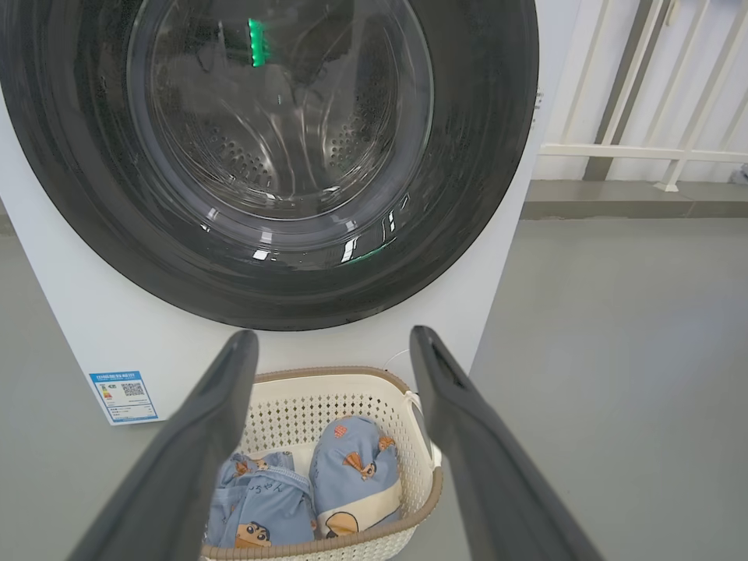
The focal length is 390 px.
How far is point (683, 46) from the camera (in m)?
1.217
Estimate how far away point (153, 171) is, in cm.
39.2
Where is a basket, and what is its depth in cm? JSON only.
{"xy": [302, 398], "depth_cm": 55.1}
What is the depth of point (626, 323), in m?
0.867
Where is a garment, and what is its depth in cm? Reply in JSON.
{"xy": [354, 460], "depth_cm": 47.4}
